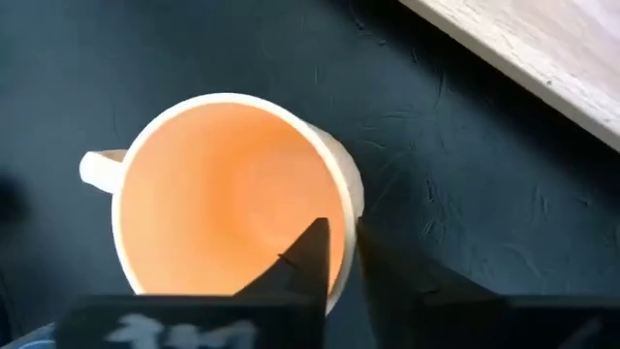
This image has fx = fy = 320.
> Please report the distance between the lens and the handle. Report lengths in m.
The depth is 0.121 meters.
